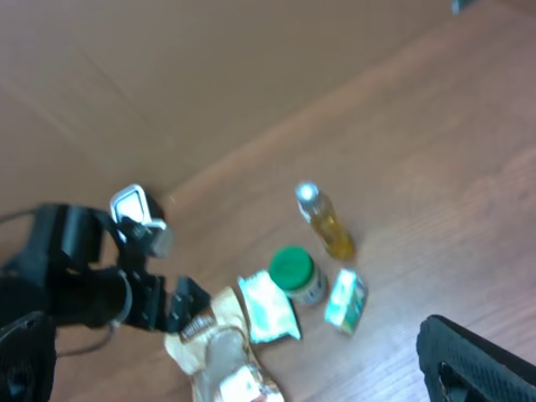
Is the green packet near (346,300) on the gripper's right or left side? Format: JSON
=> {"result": "right"}
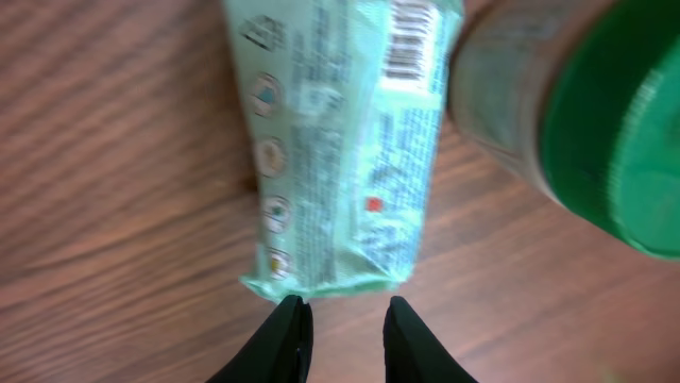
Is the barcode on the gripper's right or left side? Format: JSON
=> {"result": "right"}
